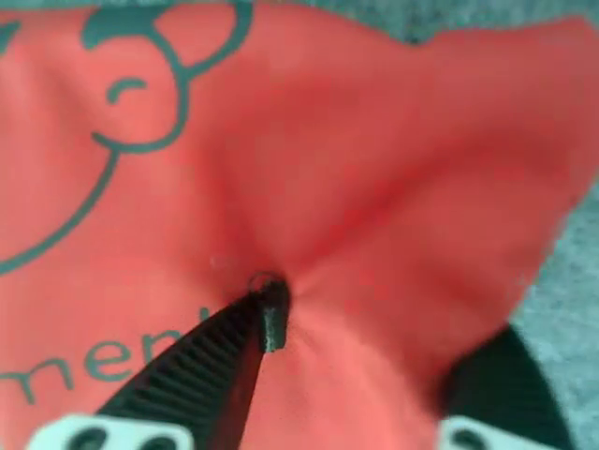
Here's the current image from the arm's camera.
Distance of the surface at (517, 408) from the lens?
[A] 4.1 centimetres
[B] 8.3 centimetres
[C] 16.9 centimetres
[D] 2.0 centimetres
B
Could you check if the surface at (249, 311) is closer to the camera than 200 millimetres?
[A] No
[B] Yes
B
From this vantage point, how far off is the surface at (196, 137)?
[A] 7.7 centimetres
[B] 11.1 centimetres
B
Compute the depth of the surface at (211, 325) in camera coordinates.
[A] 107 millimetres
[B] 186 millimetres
A
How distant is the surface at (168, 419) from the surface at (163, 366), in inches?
0.6 inches
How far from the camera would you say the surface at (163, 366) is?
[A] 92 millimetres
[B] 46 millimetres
A
